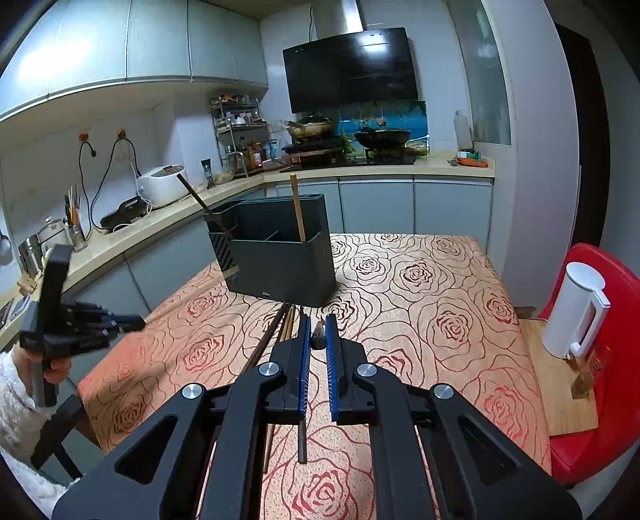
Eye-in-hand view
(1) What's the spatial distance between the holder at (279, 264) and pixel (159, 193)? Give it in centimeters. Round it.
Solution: Around 106 cm.
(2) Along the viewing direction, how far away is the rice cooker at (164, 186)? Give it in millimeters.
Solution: I'd estimate 1028 mm.
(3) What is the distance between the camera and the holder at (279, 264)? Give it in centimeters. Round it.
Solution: Close to 37 cm.
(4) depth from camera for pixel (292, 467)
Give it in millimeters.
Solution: 169 mm, roughly.
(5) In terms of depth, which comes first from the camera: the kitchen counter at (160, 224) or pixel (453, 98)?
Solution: Pretty sure it's the kitchen counter at (160, 224).
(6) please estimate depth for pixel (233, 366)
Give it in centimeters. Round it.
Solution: 29 cm or so.
